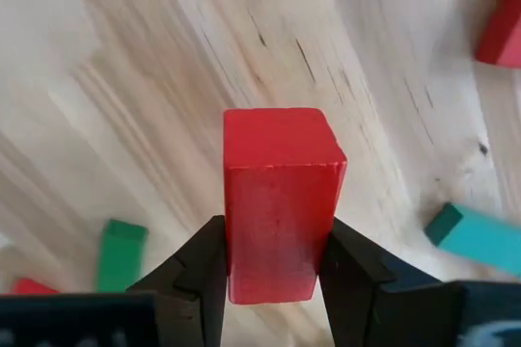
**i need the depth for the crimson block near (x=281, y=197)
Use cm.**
approx. 7.7 cm

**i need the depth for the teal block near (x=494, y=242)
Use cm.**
approx. 18.4 cm

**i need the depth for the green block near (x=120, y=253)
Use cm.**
approx. 18.7 cm

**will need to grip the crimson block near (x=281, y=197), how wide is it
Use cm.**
approx. 2.8 cm

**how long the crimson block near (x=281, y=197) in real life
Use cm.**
approx. 6.2 cm

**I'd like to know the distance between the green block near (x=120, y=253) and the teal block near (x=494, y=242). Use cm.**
approx. 22.3 cm

